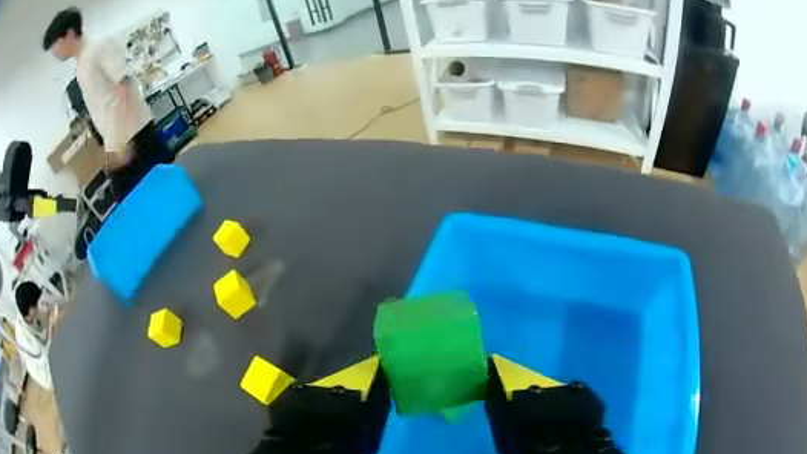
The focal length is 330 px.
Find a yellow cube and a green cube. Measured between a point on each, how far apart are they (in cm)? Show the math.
Yellow cube: at (232, 292), depth ≈ 25.6 cm
Green cube: at (427, 336), depth ≈ 11.1 cm
Offset across the image ≈ 19.9 cm
Depth offset = 25.6 - 11.1 = 14.5 cm
Distance = √(offset across the image² + depth offset²) = √(19.9² + 14.5²) = 24.6 cm
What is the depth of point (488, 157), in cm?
37.4
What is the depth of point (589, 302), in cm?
22.5
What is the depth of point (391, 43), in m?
2.896
